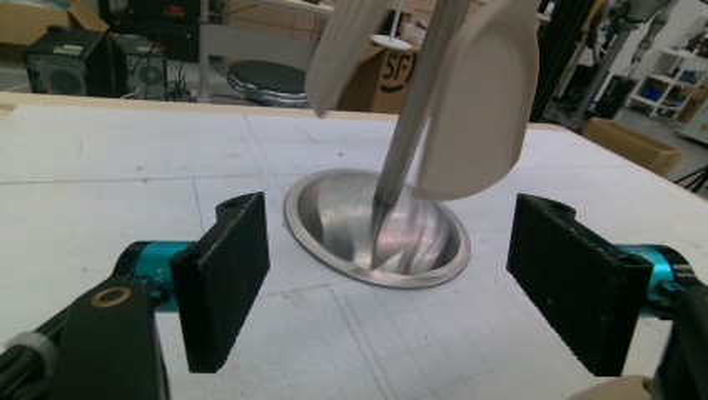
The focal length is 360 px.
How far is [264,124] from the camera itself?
0.395 m

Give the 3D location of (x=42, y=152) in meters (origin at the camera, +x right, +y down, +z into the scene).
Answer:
(-0.231, -0.035, 0.266)

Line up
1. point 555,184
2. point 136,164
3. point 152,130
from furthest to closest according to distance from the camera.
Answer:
point 555,184 → point 152,130 → point 136,164

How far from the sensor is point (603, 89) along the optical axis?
372.8 cm

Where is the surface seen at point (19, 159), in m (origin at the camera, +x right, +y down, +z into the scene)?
(-0.235, -0.028, 0.253)

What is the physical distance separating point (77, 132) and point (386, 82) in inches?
60.75

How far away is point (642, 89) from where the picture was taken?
488.7 centimetres

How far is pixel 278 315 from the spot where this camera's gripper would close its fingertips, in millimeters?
110

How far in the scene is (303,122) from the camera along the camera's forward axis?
0.421 metres

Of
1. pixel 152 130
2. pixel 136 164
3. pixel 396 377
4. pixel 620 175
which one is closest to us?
pixel 396 377

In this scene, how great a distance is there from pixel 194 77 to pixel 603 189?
7.573 feet

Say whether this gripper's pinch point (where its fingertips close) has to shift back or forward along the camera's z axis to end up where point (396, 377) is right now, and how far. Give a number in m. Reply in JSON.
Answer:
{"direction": "forward", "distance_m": 0.066}

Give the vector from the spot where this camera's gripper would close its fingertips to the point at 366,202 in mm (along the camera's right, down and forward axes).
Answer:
(0, -5, 173)

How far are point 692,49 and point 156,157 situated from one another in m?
6.366

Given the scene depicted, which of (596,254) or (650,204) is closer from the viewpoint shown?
(596,254)

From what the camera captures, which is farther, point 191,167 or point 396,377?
point 191,167

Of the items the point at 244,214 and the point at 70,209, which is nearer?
the point at 244,214

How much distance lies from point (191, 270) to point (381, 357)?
0.480 ft

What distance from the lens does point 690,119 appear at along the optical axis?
4.532m

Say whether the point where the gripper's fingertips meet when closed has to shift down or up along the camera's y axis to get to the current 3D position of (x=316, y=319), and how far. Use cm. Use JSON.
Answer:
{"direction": "down", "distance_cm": 5.8}

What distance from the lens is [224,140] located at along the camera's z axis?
13.51 inches

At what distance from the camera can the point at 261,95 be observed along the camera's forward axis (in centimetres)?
115.2

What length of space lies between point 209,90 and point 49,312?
2.002 metres

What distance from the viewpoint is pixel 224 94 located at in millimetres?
2004

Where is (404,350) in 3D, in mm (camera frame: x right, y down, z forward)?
(27, 81, 194)

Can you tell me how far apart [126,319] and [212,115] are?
1.192 ft

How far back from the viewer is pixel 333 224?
0.262 meters
